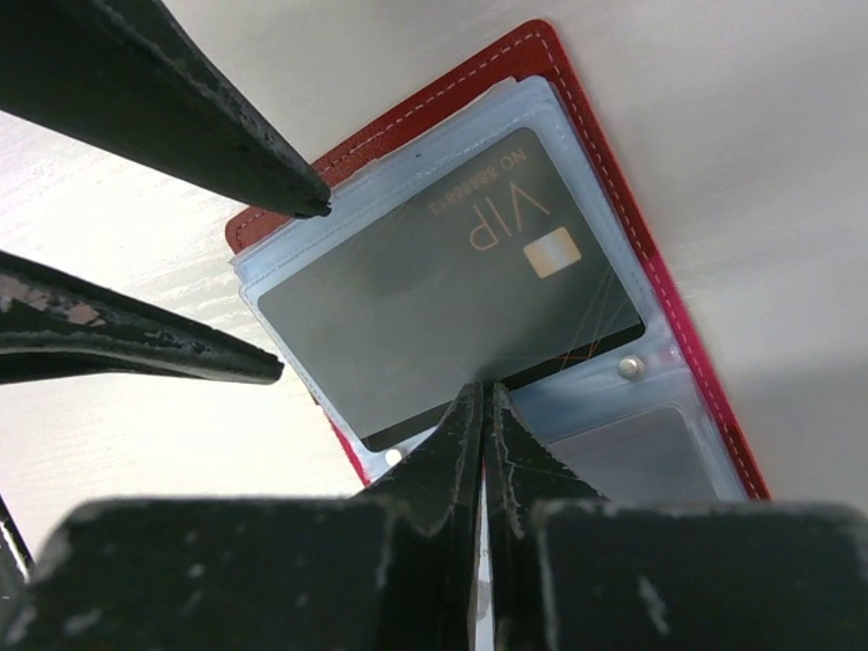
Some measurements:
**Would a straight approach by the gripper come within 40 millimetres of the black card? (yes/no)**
Yes

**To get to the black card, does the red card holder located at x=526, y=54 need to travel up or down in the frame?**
down

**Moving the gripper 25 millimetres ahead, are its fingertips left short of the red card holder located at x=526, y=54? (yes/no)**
Yes

